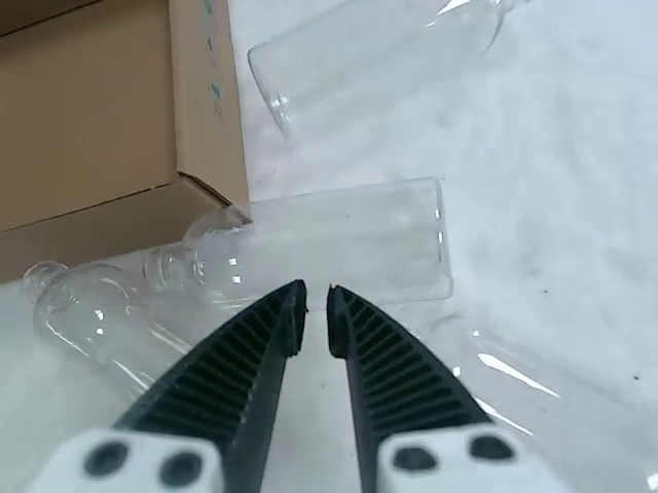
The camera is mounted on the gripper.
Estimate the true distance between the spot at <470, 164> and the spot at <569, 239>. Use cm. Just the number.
5.5
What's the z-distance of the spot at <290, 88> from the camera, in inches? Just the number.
10.0
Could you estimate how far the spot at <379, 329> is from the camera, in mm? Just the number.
116
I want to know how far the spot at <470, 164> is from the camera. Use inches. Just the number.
8.6
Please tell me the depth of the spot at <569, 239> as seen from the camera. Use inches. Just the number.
7.8
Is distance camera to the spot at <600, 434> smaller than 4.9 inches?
No.
